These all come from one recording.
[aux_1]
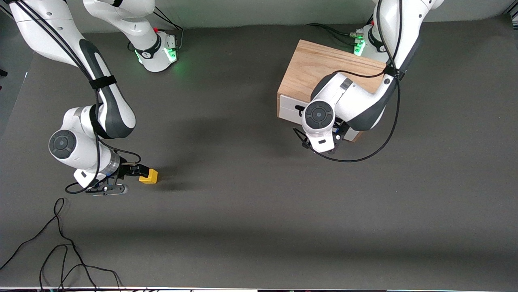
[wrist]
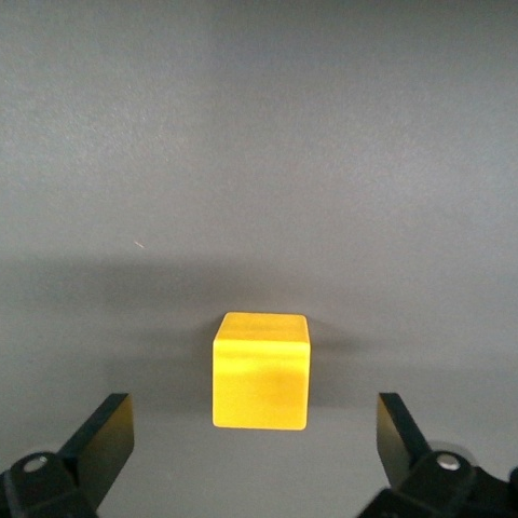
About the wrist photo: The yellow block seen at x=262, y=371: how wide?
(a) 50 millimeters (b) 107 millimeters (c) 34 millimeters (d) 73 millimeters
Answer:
(a) 50 millimeters
